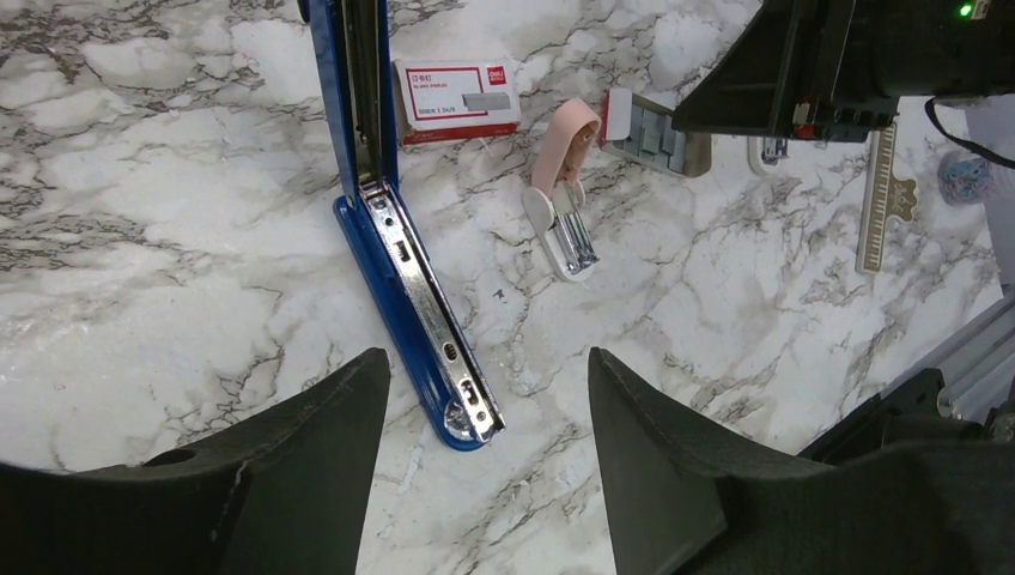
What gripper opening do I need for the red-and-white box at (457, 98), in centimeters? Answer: 4.1 centimeters
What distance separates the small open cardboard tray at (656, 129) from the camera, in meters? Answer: 0.350 meters
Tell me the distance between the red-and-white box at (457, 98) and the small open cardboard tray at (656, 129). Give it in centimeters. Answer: 14.6 centimeters
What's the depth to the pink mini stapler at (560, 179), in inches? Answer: 11.5 inches
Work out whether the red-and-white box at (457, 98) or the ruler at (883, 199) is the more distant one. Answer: the ruler
